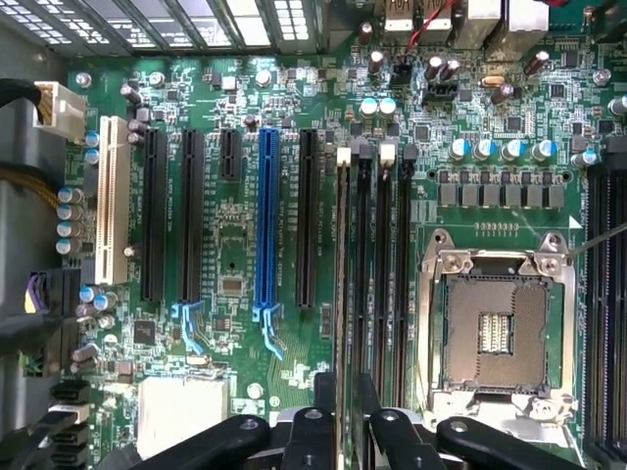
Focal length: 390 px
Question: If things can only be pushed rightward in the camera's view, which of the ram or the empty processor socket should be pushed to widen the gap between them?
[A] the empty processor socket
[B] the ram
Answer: A

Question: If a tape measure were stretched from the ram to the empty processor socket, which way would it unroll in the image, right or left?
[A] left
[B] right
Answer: B

